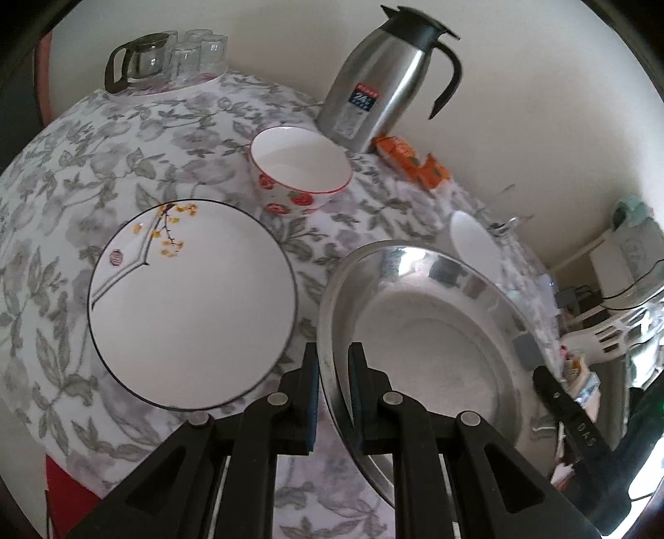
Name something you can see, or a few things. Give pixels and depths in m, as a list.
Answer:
- strawberry-patterned bowl (301, 172): 0.304 m
- yellow-blossom branch (167, 219): 0.200 m
- steel thermos jug (382, 79): 0.272 m

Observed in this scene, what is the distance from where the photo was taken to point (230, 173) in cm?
27.0

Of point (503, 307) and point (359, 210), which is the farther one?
point (359, 210)

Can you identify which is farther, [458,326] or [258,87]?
[258,87]

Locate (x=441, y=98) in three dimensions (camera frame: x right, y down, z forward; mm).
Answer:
(171, -289, 288)

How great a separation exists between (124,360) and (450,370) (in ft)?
0.874

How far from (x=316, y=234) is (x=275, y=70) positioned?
445 millimetres

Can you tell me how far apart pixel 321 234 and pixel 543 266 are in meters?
0.742

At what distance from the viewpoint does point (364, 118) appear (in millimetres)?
329

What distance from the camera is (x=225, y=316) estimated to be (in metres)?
0.208

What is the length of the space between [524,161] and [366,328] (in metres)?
0.598

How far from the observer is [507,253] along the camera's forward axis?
477 mm

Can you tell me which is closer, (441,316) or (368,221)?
(441,316)

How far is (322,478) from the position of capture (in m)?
0.178

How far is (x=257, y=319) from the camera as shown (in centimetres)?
20.9

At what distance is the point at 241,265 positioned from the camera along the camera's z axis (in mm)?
225

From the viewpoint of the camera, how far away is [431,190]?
0.404m

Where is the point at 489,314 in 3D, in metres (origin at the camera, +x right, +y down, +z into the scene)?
(0.160, 0.030, 0.221)
